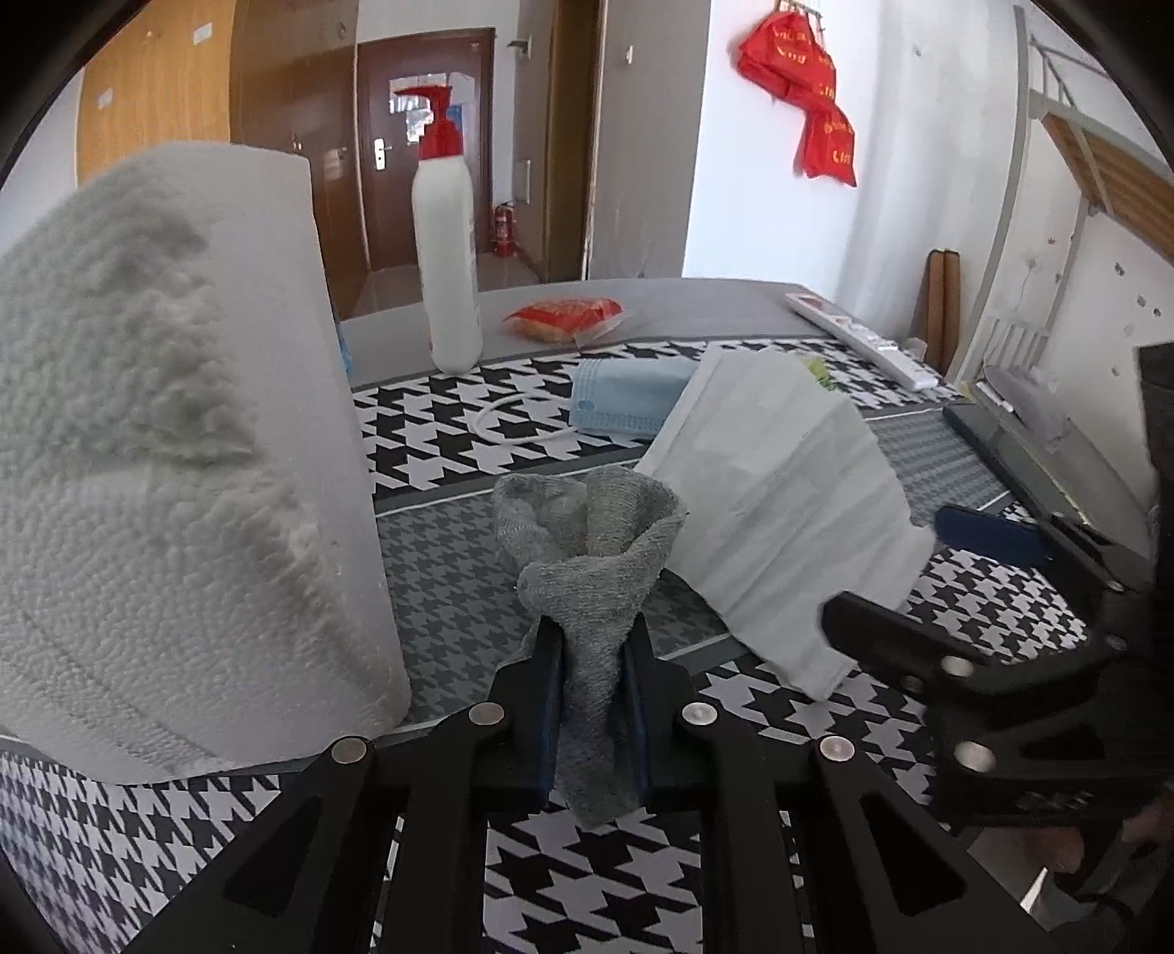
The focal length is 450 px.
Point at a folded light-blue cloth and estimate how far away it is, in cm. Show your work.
Location: (624, 401)
Edges: (628, 438), (636, 358)
Apparent span = √((636 − 628)² + (438 − 358)²) = 80 px
Real span ≈ 4.3 cm
Depth = focal length × real span / apparent span = 450 × 4.3 / 80 = 24.2 cm
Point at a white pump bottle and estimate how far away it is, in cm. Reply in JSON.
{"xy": [446, 279], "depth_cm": 24.0}
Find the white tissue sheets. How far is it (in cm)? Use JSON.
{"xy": [778, 507], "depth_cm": 16.7}
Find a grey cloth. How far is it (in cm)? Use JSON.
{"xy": [588, 573], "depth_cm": 10.7}
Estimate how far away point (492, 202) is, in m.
2.92
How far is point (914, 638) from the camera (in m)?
0.09
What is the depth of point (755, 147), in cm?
94.8
